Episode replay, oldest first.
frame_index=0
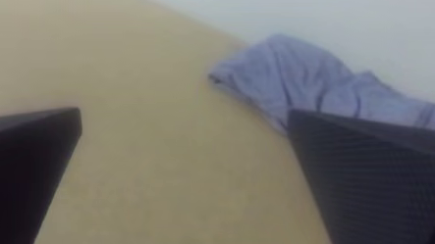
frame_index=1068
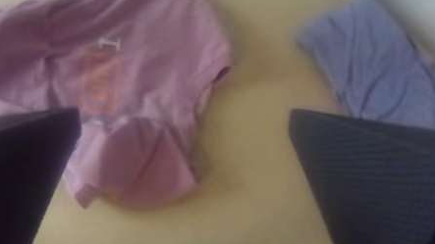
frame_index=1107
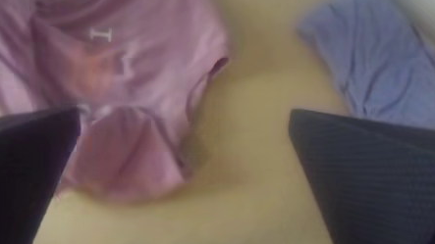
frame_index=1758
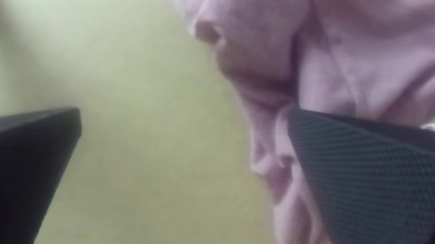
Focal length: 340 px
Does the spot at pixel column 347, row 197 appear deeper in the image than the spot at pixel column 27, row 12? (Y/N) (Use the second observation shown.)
N.
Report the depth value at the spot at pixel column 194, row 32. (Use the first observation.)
Roughly 51.7 cm from the viewpoint.
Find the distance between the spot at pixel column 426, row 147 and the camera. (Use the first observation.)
Roughly 5.7 cm from the viewpoint.
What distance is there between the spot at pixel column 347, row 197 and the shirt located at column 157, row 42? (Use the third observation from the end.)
It's about 40.2 cm.
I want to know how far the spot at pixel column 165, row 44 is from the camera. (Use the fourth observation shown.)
Roughly 18.4 cm.
